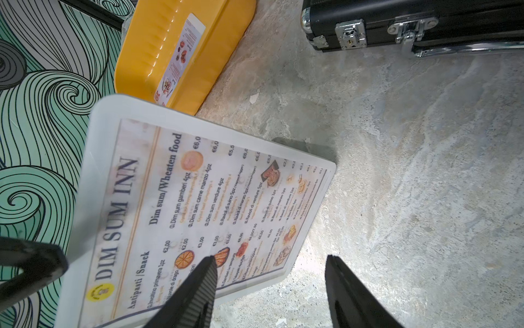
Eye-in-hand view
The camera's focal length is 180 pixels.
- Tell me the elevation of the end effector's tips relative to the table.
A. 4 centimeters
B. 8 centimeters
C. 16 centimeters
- C. 16 centimeters
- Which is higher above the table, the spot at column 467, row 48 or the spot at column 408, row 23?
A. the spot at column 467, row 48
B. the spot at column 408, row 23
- B. the spot at column 408, row 23
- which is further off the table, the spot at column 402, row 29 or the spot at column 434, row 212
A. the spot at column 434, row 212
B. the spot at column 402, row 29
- B. the spot at column 402, row 29
